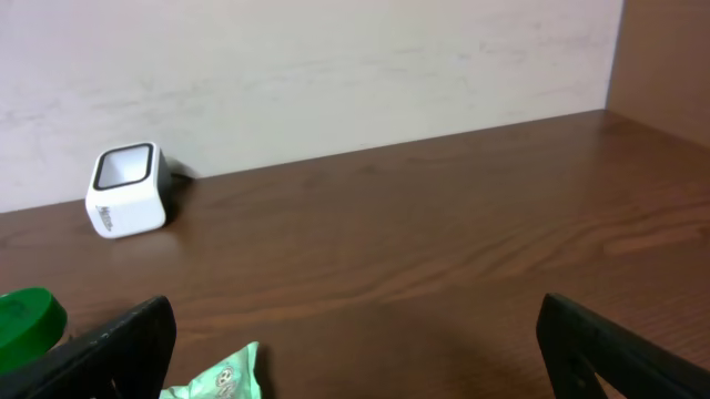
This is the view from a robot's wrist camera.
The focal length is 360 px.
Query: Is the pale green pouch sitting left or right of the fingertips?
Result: left
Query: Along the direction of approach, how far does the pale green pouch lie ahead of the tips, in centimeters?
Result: 10.1
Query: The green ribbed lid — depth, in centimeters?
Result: 24.0
